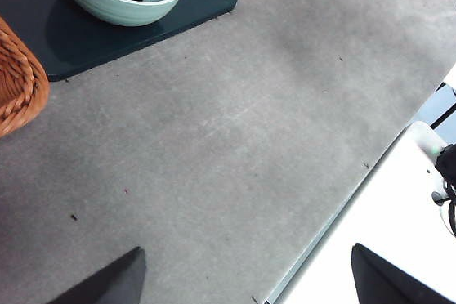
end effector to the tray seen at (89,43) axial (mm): 255
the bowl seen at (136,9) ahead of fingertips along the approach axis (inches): 10
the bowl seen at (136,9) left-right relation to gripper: left
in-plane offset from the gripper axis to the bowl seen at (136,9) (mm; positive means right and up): [-99, 85]
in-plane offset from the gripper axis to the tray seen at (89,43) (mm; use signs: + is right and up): [-148, 57]
